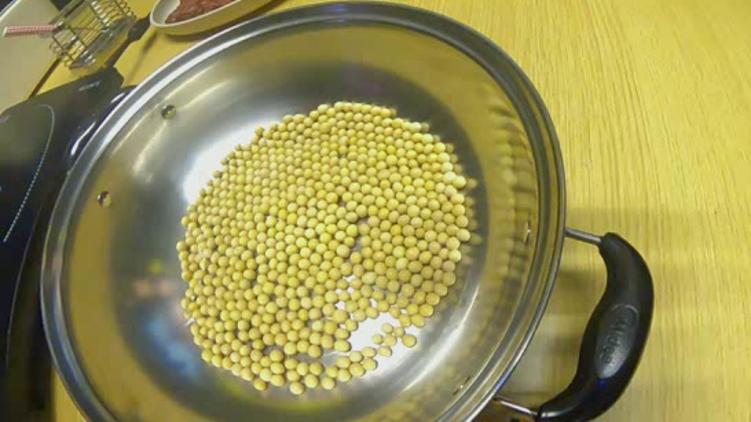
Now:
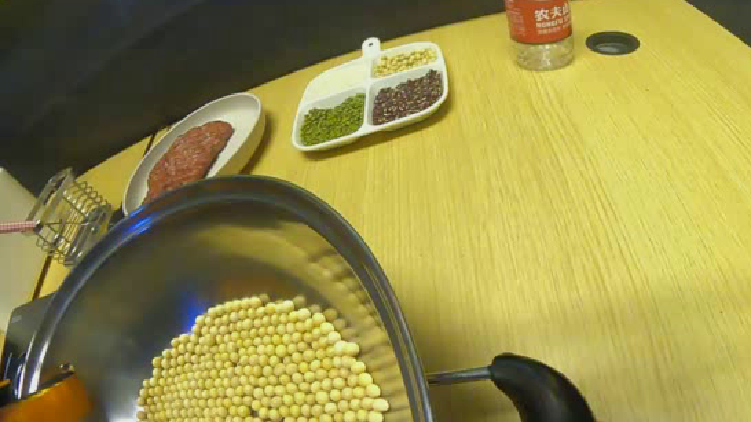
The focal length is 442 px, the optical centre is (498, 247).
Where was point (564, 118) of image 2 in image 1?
[612, 17]
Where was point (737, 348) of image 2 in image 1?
[722, 246]
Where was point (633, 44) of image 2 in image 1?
out of view
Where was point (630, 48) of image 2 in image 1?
out of view
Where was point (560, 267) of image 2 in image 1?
[576, 132]
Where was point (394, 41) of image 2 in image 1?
out of view
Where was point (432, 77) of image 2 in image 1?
out of view
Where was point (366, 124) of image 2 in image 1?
out of view
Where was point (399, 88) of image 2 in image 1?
out of view
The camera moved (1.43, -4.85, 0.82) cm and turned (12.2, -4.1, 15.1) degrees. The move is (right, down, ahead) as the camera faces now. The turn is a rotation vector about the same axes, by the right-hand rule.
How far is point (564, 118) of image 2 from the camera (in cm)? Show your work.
In image 1: (612, 17)
Lens distortion: too large to triangulate
Depth ≈ 33.5 cm
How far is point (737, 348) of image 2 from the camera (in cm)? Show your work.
In image 1: (722, 246)
Lens distortion: too large to triangulate
Depth ≈ 20.1 cm
